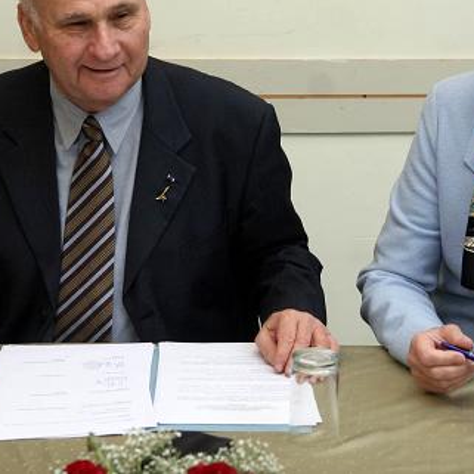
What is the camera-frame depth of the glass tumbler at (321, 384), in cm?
170.4
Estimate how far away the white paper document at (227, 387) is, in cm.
178.7
